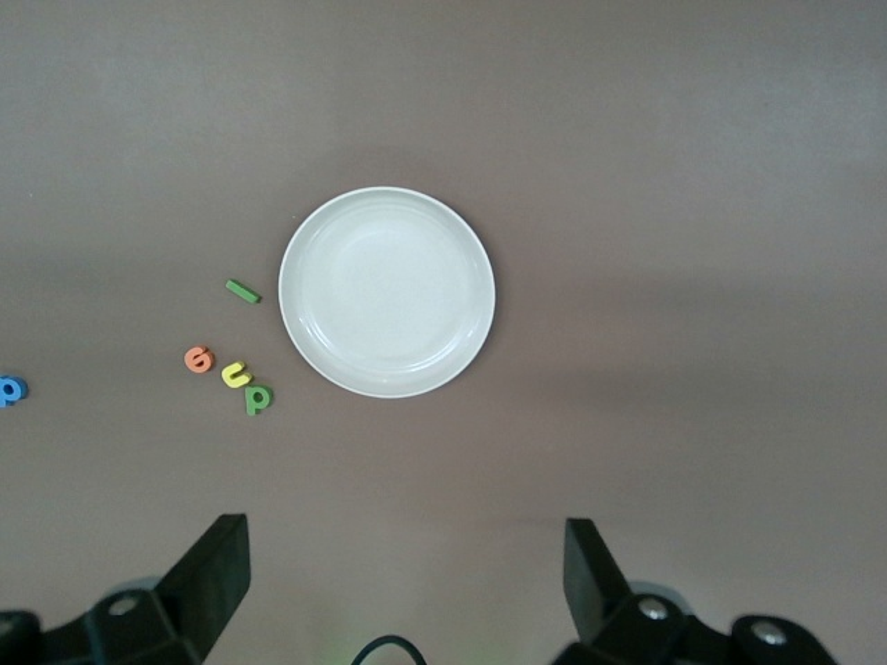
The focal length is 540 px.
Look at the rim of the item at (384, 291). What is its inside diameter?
0.188m.
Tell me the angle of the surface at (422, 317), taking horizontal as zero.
1°.
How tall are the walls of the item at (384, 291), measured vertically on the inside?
0.021m.
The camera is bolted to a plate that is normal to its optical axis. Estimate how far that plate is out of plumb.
73°.
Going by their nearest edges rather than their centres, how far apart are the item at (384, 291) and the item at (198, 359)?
0.094m.
